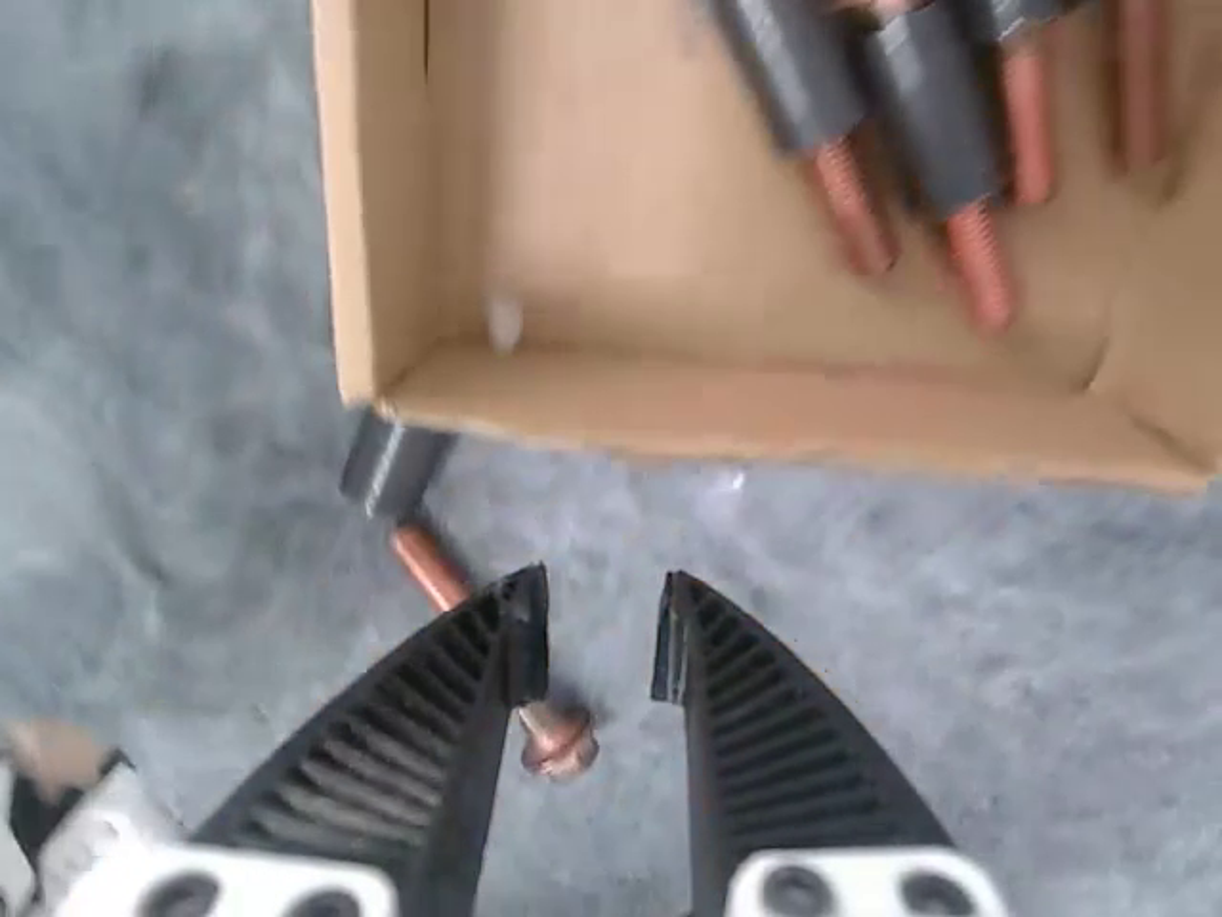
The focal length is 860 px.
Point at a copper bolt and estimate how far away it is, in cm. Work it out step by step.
Position in the image: (867, 239)
Edges: (823, 145), (883, 274)
Size in the image = sqrt((883 - 823)^2 + (274 - 145)^2) = 142 px
True size: about 2.7 cm
Distance = focal length * true size / size in the image = 860 * 2.7 / 142 = 16.4 cm
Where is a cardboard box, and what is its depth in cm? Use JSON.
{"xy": [566, 157], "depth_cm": 17.2}
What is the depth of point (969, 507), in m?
0.197
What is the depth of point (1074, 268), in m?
0.174
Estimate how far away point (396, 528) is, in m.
0.206
